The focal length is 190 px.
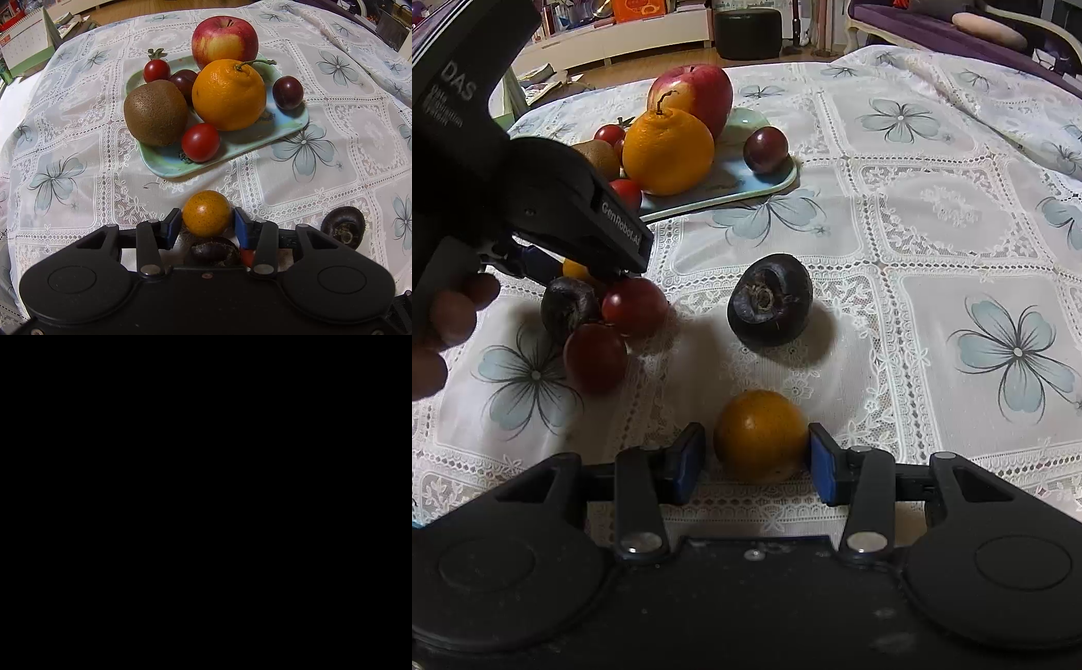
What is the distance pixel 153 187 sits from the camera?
0.164 meters

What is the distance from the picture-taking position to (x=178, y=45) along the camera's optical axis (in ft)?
0.857

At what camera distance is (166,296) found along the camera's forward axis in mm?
48

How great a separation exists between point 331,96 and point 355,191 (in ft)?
0.451

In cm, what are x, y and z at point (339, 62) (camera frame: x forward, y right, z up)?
(22.7, 21.9, 17.8)

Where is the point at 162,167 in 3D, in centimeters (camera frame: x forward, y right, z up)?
(17.1, -4.1, 0.2)

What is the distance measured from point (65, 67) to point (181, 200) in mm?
401

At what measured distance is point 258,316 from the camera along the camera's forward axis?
0.040 m

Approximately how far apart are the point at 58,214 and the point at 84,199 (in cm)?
3.5

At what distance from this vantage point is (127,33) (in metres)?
0.304

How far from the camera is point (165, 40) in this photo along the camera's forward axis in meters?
0.273

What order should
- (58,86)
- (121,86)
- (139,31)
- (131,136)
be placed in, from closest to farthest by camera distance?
(131,136) < (121,86) < (58,86) < (139,31)

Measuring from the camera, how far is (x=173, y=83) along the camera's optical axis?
0.165m

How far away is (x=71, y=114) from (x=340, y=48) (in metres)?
0.581

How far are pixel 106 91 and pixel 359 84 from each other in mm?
382

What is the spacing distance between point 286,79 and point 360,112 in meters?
0.140

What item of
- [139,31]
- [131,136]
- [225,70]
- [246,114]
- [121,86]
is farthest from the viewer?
[139,31]

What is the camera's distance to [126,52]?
0.258 metres

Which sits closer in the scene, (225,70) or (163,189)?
(225,70)

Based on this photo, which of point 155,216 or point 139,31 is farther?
point 139,31

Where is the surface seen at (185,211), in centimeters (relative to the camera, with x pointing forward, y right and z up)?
(13.9, -1.7, -3.2)

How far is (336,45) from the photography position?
0.332m

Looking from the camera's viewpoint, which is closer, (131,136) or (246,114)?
(246,114)
